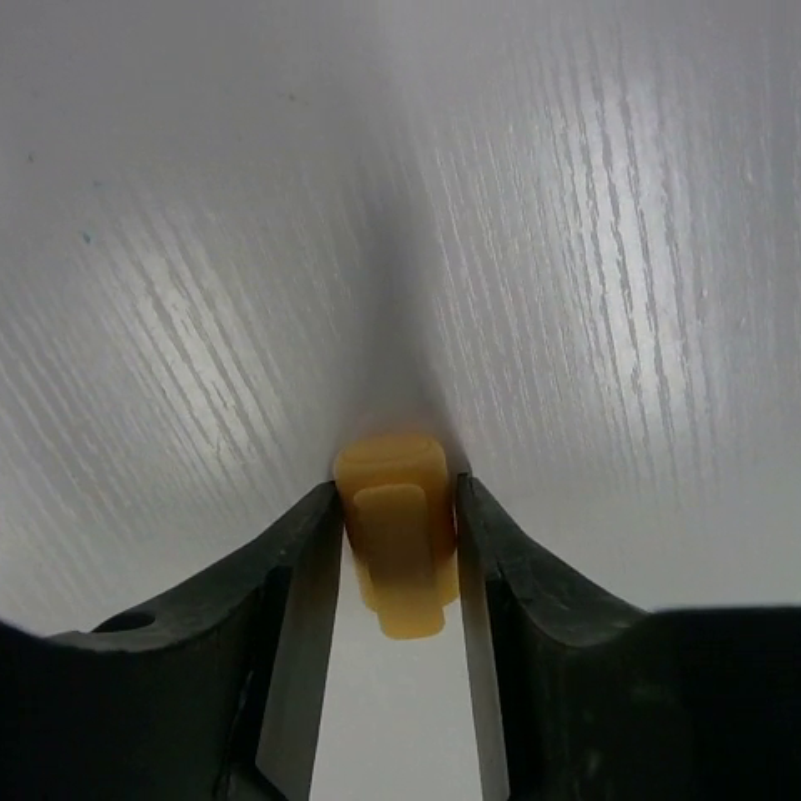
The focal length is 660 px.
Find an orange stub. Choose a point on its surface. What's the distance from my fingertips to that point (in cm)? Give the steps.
Where the fingertips would meet: at (398, 491), depth ≈ 14.9 cm
Orange stub: at (391, 479), depth ≈ 13.3 cm
Ahead = object depth − fingertip depth = 13.3 − 14.9 = -1.6 cm
Right of the fingertips ≈ -0.1 cm
Down from the fingertips ≈ -0.4 cm
Total distance = √(ahead² + right² + down²) = √((-1.6)² + (-0.1)² + (-0.4)²) = 1.7 cm
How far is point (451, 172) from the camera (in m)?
0.120
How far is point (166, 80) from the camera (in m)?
0.112
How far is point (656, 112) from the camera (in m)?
0.115
